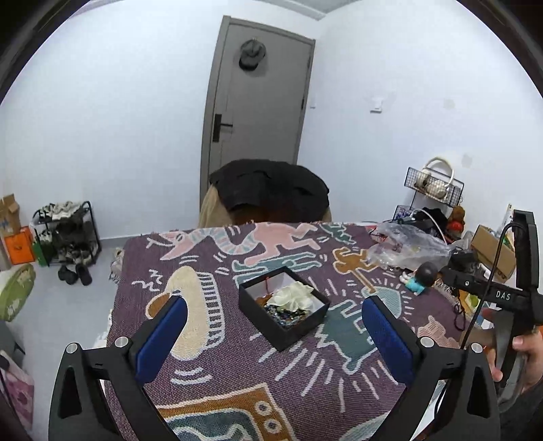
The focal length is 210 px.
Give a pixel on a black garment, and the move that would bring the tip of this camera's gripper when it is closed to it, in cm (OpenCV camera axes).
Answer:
(272, 192), offset (-0.5, -20.2, 66.0)

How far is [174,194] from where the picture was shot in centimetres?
159.3

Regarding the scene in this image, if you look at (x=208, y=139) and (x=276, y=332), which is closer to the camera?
(x=276, y=332)

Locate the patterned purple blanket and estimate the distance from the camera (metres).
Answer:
(238,373), 0.246 metres

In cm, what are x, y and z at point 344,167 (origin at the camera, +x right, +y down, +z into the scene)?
(49.8, -47.7, 135.1)

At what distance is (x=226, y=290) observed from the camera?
393 mm

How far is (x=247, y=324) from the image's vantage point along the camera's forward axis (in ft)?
1.074

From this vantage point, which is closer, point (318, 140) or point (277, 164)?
point (277, 164)

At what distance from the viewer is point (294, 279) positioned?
14.84 inches

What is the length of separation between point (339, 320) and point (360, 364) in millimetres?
105

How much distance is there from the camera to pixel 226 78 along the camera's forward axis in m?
1.272

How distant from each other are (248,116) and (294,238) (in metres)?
1.370

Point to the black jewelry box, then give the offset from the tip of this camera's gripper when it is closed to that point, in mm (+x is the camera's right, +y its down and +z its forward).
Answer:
(283, 310), offset (16, 83, 182)

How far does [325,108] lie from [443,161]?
42.10 inches

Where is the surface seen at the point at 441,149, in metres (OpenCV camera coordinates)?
(0.804, -0.415, 0.697)

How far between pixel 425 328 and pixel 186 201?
70.39 inches

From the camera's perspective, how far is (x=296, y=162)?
1.908 meters

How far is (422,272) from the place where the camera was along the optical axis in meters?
0.415

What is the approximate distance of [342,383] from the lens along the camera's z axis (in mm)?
240

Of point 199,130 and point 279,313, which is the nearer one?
point 279,313

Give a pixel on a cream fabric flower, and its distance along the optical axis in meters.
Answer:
[294, 296], 0.324 meters
